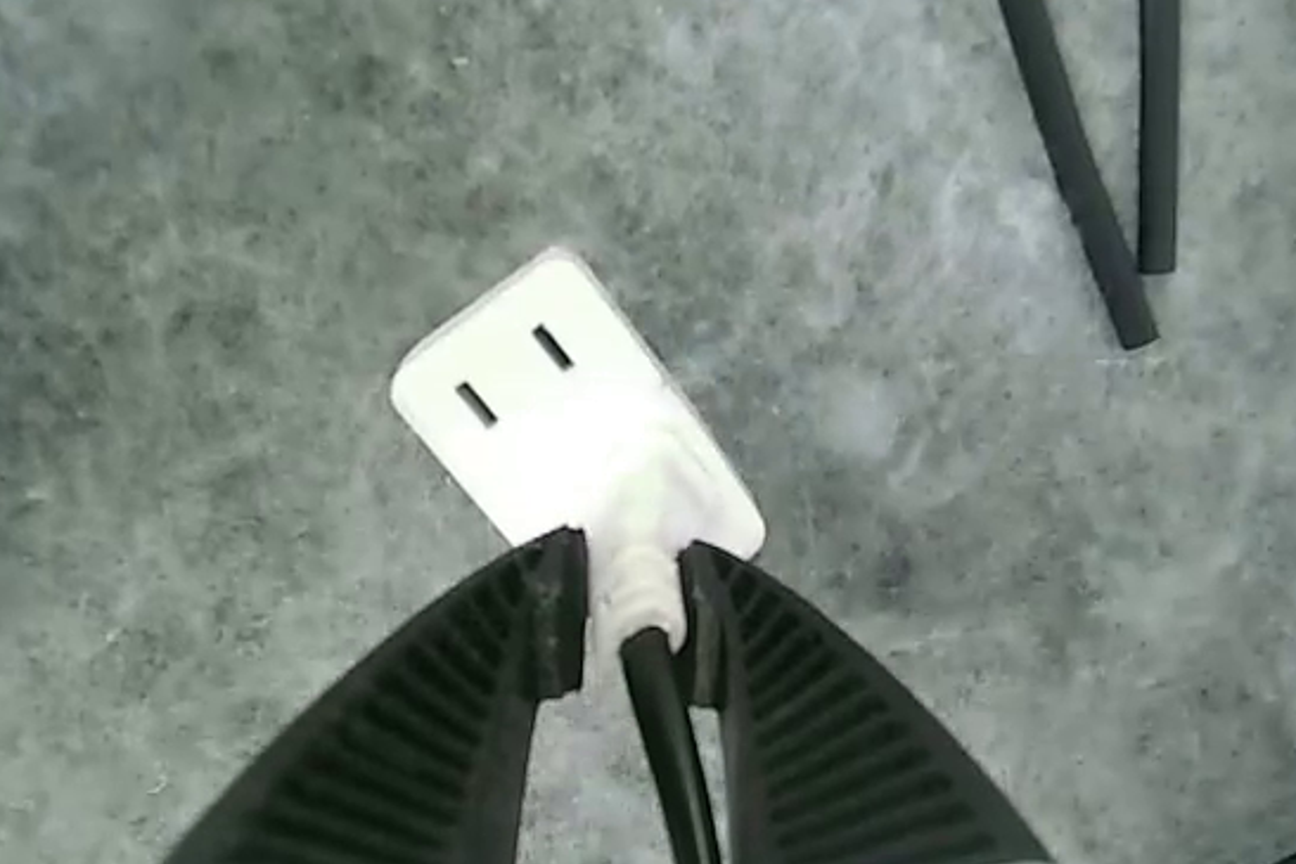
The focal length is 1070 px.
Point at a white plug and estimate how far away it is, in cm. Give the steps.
Position in the image: (541, 401)
Endpoints: (503, 534), (676, 390)
Apparent span = sqrt((676 - 503)^2 + (534 - 390)^2) = 225 px
Real span: about 3.2 cm
Depth = focal length * real span / apparent span = 1070 * 3.2 / 225 = 15.2 cm
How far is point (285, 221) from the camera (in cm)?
13.6
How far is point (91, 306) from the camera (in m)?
0.138
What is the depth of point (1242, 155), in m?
0.139
